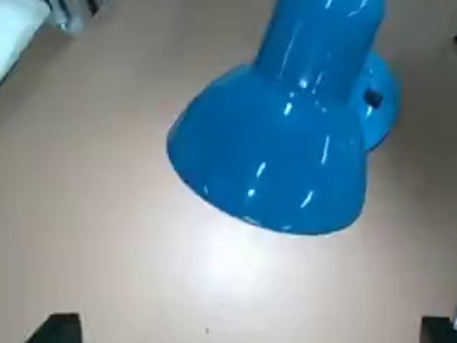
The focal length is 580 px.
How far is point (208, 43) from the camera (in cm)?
61.6
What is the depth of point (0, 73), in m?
0.584
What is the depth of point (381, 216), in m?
0.581
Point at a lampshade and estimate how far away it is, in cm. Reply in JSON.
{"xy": [293, 123], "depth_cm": 28.2}
